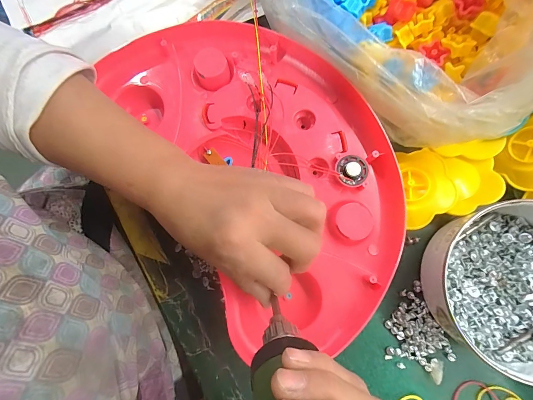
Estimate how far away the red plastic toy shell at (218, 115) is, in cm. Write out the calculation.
Edges: (165, 28), (335, 357)
Real size: about 35.8 cm
Size in the image = sqrt((335 - 165)^2 + (357 - 28)^2) = 370 px
Focal length: about 290 px
Depth = focal length * real size / size in the image = 290 * 35.8 / 370 = 28.1 cm
